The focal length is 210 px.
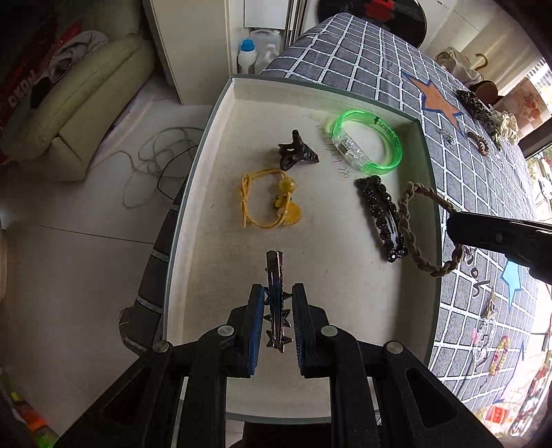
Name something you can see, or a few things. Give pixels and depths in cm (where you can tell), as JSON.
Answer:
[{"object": "green bangle", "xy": [366, 146]}, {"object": "white tray", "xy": [207, 193], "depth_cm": 17.5}, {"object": "metal star hair clip", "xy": [275, 286], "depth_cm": 12.4}, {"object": "yellow hair tie", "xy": [266, 202]}]

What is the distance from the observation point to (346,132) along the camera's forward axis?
20.0 centimetres

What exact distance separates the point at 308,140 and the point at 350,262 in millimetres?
122

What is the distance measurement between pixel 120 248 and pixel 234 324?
867 millimetres

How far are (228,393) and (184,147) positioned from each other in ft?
2.98

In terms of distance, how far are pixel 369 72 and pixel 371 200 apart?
24.2cm

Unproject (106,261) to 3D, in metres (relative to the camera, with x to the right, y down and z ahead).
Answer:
(-0.720, 0.108, 0.675)

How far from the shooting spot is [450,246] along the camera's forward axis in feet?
0.63

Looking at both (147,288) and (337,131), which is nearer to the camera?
(147,288)

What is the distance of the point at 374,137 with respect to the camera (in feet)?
0.67

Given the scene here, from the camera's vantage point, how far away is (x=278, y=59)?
0.23 m

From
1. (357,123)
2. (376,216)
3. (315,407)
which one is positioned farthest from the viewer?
(357,123)

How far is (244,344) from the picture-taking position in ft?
0.24

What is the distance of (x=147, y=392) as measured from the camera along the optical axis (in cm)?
4.4

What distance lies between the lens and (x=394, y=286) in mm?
172

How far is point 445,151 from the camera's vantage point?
0.22 metres

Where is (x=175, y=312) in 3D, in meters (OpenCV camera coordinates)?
(-0.076, 0.057, 0.138)

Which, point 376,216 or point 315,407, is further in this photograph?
point 376,216
